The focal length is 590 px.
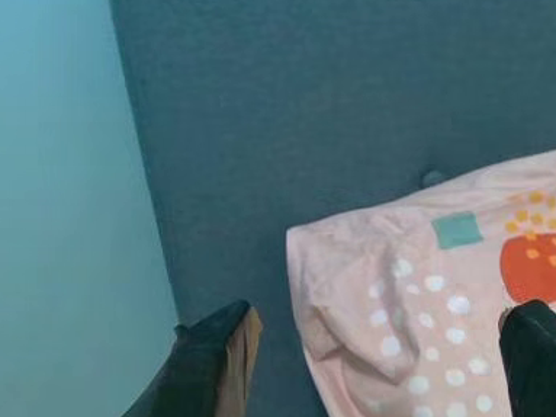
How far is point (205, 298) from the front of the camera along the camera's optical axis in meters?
0.484

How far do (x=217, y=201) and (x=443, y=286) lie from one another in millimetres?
181

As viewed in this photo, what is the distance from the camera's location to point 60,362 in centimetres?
57.5

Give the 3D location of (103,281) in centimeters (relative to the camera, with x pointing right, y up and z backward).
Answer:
(-16.0, -6.8, -55.4)

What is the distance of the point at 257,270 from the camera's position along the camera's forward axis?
1.577 ft

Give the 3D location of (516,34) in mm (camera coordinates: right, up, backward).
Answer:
(189, 138, -465)

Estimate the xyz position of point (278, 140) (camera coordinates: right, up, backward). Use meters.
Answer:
(0.001, 0.051, -0.449)

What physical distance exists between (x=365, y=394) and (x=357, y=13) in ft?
0.889

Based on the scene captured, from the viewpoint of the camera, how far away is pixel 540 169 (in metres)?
0.435

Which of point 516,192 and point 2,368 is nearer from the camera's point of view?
point 516,192

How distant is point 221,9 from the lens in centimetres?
41.6

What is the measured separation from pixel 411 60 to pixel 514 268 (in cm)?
17.5

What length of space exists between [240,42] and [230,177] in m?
0.097

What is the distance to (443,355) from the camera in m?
0.366

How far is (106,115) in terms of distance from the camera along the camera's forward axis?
0.502 m

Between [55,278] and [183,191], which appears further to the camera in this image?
[55,278]

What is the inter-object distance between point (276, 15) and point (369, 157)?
0.421 feet

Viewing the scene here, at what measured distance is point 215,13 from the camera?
0.416m

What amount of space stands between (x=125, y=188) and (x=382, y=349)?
0.272m

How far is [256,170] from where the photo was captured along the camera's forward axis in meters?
0.453
